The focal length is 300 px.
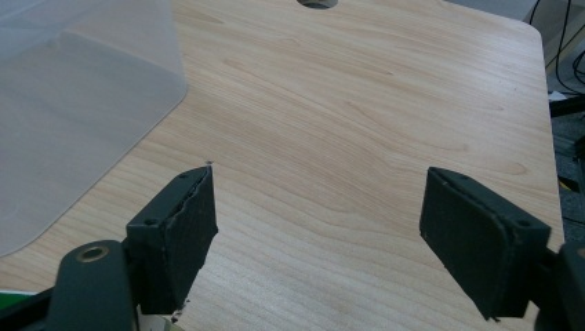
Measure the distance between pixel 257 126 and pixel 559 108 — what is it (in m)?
1.227

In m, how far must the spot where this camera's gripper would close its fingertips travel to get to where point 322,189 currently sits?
0.083

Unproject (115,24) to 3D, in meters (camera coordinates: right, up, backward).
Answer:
(-0.094, 0.075, -0.158)

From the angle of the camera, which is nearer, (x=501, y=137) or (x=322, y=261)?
(x=322, y=261)

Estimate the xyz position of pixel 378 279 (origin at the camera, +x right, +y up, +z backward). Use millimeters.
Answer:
(47, -62, -163)

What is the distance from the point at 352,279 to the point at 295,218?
0.047 m

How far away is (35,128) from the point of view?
142 mm

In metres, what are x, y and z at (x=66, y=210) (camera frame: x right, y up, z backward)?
(-0.132, -0.026, -0.174)

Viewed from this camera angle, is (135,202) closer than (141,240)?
No

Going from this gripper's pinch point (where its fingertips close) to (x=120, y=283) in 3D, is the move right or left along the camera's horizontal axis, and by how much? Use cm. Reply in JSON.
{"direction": "left", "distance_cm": 4.0}

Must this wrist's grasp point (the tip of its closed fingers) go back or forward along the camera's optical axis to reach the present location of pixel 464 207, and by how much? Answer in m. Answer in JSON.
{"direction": "back", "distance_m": 0.036}

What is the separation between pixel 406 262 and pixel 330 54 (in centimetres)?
20.0

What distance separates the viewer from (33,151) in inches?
5.73

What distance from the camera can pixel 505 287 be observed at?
2.56 inches

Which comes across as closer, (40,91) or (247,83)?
(40,91)

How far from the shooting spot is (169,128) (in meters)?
0.216

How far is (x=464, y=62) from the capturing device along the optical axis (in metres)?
0.293

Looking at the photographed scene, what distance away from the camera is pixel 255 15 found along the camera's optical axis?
0.319 m

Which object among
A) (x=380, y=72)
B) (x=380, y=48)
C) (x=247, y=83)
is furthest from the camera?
(x=380, y=48)

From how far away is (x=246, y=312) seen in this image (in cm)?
14.9

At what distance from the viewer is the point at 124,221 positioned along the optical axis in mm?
172

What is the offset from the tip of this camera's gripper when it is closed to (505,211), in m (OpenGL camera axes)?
(0.040, -0.004, 0.044)

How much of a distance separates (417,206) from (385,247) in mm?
38

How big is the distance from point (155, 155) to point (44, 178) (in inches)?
2.39

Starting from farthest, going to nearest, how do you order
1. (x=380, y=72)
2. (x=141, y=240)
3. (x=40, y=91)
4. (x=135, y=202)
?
(x=380, y=72)
(x=135, y=202)
(x=40, y=91)
(x=141, y=240)

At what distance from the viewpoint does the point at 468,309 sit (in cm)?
15.7

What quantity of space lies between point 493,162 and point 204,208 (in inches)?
8.57
